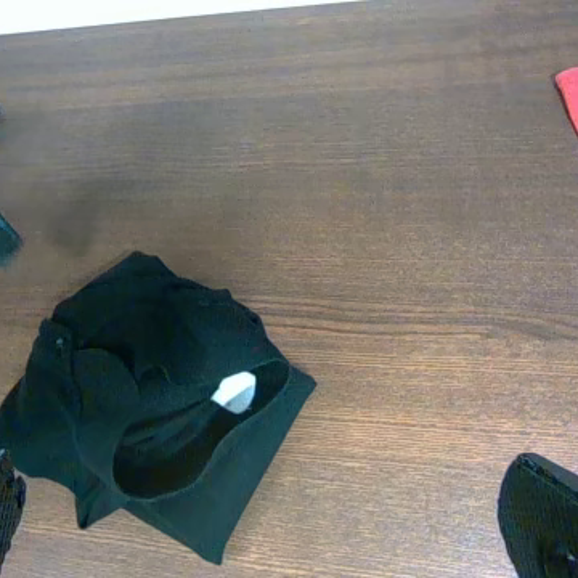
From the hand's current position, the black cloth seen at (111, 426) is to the left.
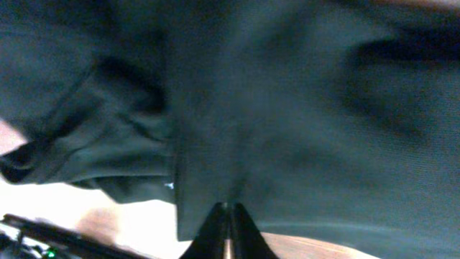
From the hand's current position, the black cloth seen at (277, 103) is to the right.
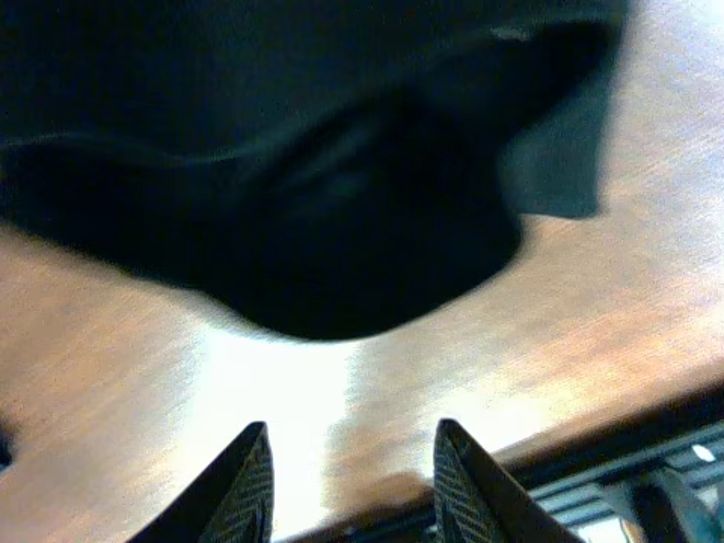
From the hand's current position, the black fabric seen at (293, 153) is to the left.
